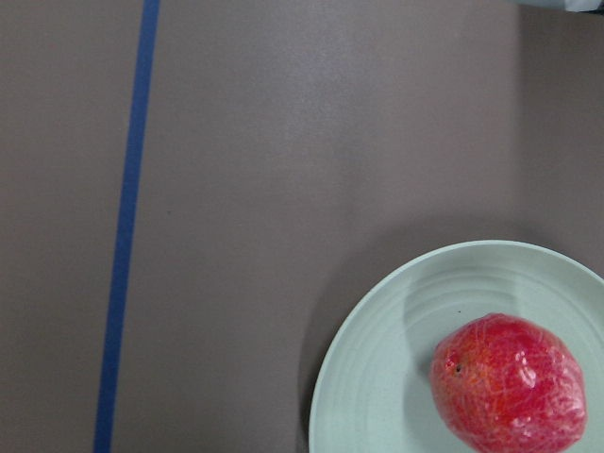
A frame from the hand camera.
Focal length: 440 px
<question>How far back from the lens is the spot at (594, 210), in cm?</question>
<answer>31.4</answer>
<question>How far into the scene is the spot at (365, 56), counting from the camera, in cm?</question>
<answer>30.8</answer>
<question>Checking: how far is the spot at (511, 418) from my camera right now, in cm?</question>
<answer>21.5</answer>
<question>dist the spot at (503, 69) to the spot at (553, 366), in cm?</question>
<answer>20.9</answer>
